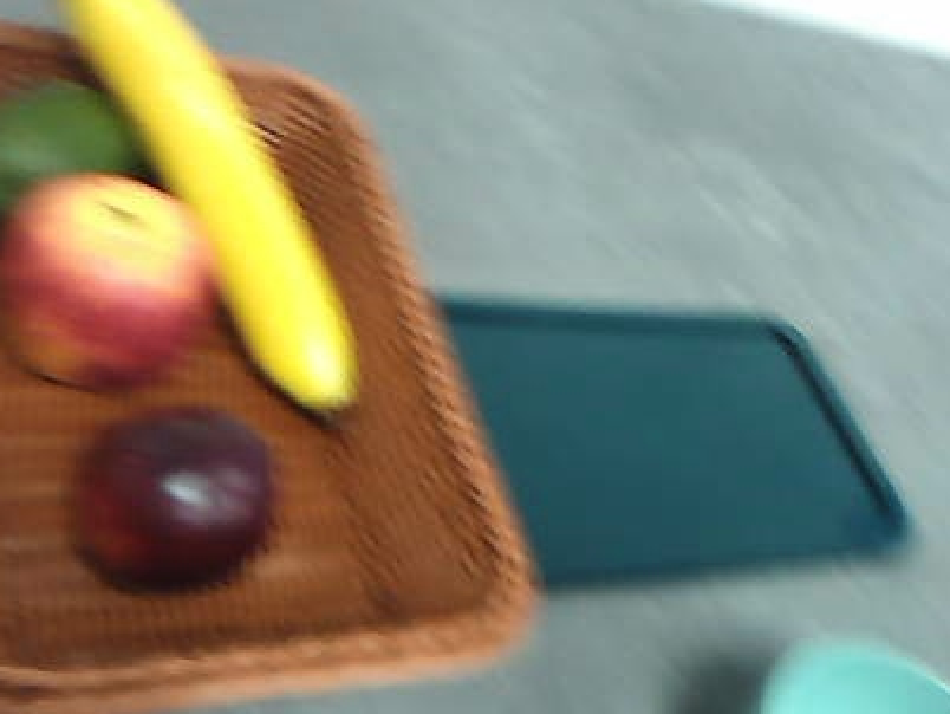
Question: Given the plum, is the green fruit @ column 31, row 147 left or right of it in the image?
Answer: left

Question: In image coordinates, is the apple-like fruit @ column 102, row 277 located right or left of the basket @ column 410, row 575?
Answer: left

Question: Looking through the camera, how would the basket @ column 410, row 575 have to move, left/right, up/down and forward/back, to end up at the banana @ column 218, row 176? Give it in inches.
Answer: left 2.9, then up 6.0, then forward 0.8

